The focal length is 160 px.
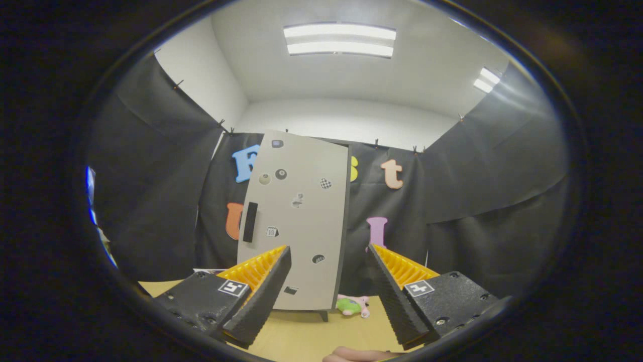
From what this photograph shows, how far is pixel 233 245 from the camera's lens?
0.90 meters

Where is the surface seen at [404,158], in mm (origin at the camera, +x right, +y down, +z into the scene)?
(677, -245, 1269)

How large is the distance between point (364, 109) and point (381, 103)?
1.147ft

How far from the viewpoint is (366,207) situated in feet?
3.65

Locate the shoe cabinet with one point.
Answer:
(296, 221)

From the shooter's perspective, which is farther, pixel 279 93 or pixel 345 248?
pixel 279 93

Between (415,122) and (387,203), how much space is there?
159.1 centimetres

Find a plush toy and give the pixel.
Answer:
(353, 305)

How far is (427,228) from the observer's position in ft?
3.34

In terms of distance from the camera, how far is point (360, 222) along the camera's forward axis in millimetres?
1080

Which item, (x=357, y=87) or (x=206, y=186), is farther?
(x=357, y=87)

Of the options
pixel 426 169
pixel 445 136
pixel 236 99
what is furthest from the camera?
pixel 236 99

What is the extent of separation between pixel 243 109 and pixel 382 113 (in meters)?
2.04

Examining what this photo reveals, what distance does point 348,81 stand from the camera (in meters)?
1.75

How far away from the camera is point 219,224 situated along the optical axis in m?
0.94

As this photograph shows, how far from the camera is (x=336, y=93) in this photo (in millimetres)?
2002

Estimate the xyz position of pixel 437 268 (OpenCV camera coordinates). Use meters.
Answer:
(0.778, 0.682, 0.757)

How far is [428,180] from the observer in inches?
44.10

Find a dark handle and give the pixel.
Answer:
[250,222]

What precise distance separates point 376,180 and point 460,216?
711 mm

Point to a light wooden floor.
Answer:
[307,334]
